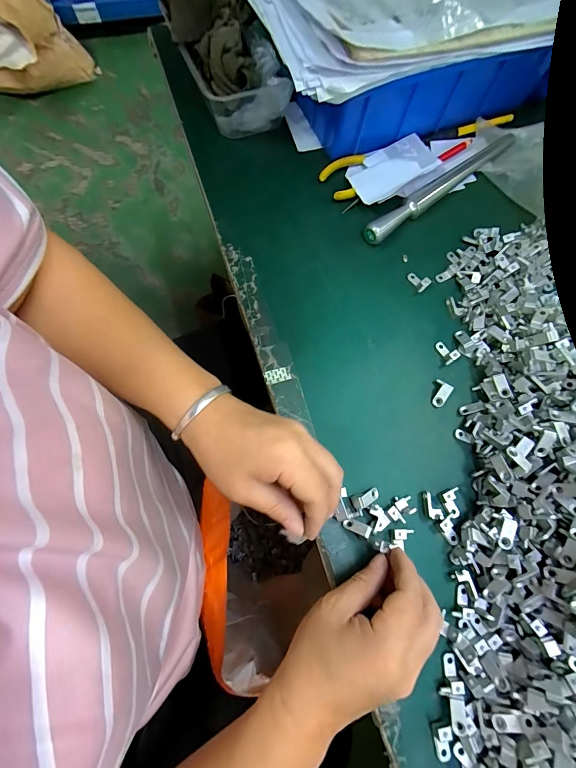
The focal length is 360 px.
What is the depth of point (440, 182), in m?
0.38
